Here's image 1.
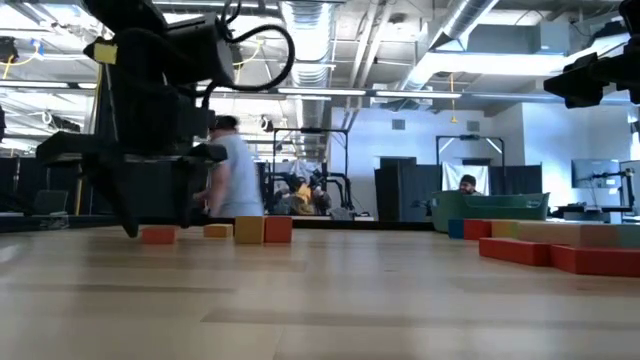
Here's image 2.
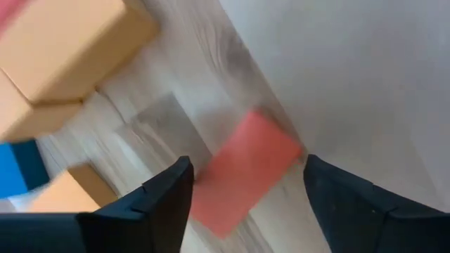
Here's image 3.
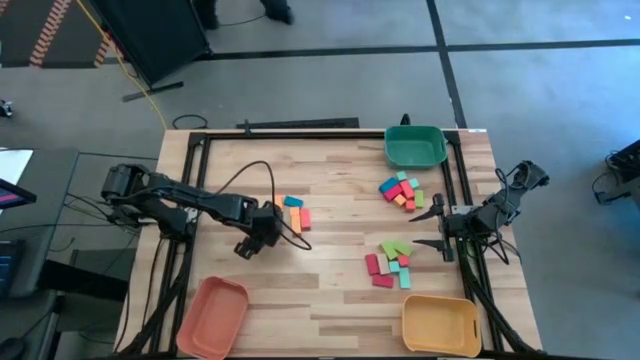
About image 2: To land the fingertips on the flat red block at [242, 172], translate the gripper 0.1 in left, 0.0 in down and 0.1 in back.
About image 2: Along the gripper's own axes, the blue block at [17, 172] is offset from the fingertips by 4.9 in left, 0.4 in down and 0.4 in forward.
